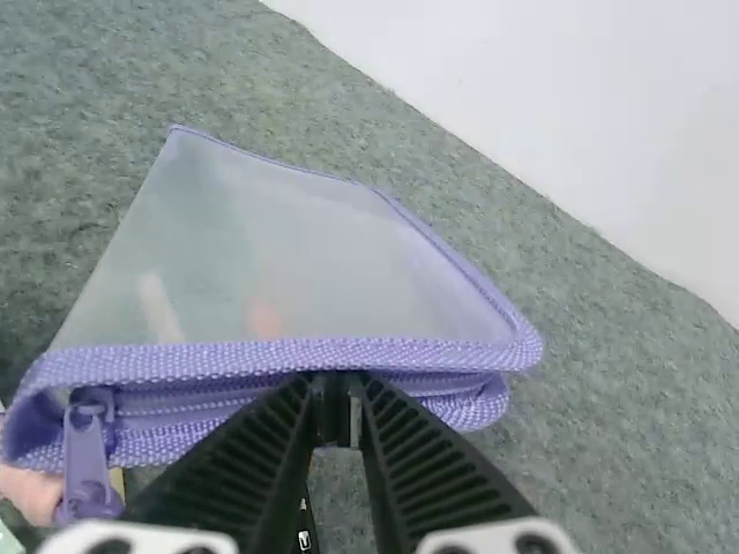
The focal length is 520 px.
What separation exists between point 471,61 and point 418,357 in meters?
0.36

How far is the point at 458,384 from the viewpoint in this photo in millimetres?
145

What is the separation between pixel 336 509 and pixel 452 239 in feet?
0.67

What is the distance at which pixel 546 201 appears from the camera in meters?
0.45

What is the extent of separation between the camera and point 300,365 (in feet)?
0.41

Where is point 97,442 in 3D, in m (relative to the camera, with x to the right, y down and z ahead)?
(-0.064, 0.037, 0.118)

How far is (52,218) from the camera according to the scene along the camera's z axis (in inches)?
9.53

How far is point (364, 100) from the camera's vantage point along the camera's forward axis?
0.44 metres

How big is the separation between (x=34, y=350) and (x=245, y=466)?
155mm

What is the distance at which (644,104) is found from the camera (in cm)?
39.0

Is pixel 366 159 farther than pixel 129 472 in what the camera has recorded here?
Yes

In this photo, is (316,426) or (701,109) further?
(701,109)

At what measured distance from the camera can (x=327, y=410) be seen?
0.12m

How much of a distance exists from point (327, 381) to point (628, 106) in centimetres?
37.2

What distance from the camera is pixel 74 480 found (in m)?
0.11

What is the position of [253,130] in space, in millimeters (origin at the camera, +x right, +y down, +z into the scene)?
(-85, -98, 349)

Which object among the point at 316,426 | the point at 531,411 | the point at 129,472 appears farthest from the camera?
the point at 531,411
